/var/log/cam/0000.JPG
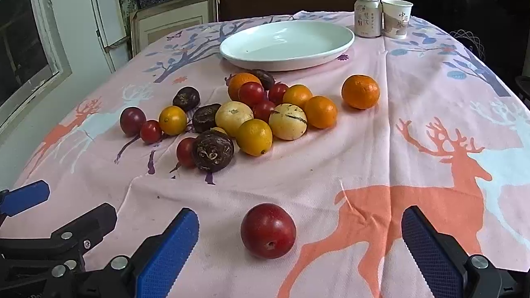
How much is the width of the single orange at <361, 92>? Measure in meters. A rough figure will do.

0.05m

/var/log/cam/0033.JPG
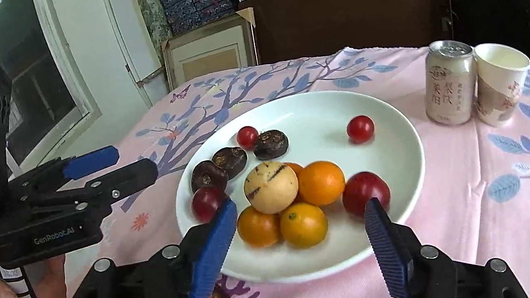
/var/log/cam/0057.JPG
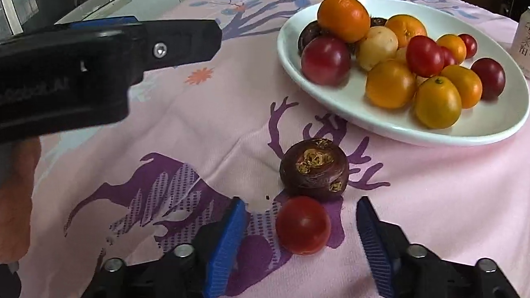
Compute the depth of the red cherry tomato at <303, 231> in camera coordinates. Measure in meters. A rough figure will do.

0.12m

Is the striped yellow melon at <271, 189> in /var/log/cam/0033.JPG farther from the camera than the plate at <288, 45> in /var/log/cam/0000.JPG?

No

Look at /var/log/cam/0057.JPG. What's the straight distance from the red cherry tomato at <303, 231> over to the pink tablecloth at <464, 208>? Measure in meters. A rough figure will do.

0.11m

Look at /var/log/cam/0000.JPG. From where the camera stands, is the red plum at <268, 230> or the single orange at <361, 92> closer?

The red plum

